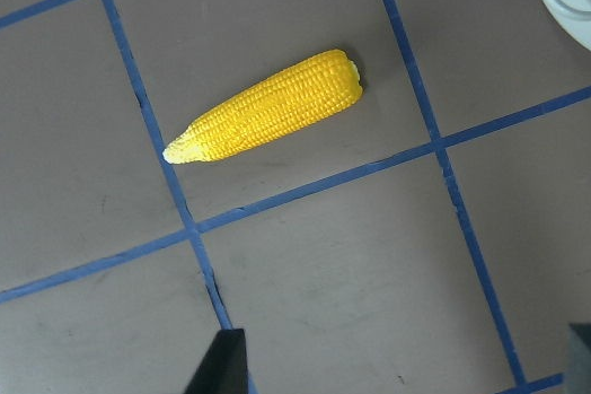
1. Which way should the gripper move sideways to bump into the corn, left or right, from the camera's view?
left
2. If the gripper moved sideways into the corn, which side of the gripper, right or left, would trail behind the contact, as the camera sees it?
right
